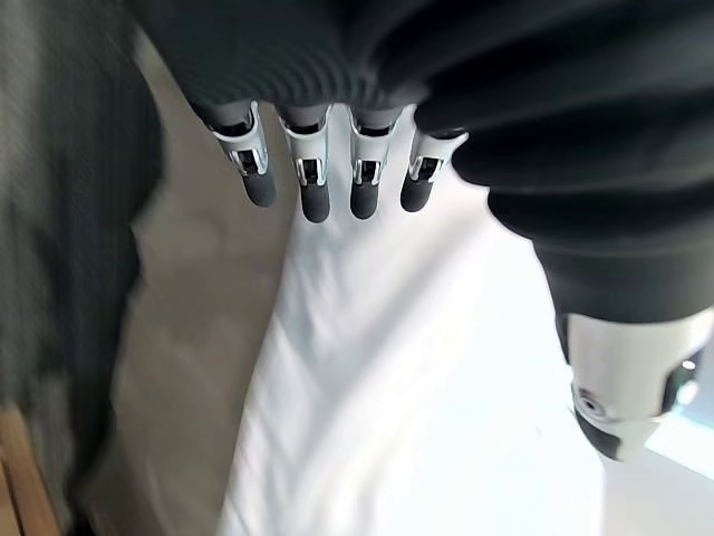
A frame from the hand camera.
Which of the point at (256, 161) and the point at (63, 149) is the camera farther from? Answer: the point at (63, 149)
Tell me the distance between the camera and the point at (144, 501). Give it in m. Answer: about 0.524m
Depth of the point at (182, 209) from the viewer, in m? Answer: about 0.417m
